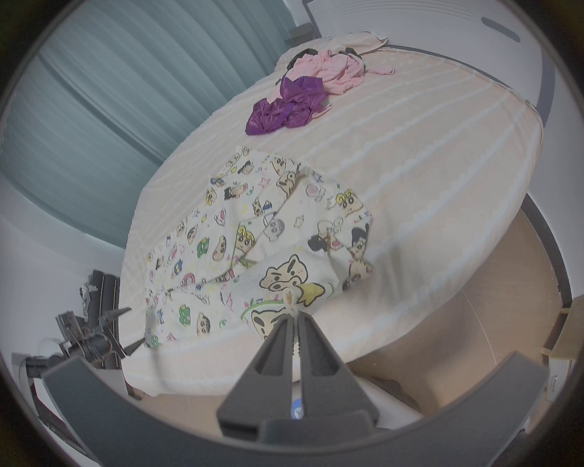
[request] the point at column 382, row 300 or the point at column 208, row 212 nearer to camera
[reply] The point at column 382, row 300 is nearer.
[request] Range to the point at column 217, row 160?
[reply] It's about 474 millimetres away.
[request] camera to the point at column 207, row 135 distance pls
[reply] Somewhere near 682 millimetres.
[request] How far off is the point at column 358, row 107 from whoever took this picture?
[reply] 305 millimetres.
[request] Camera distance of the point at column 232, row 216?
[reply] Approximately 303 millimetres.
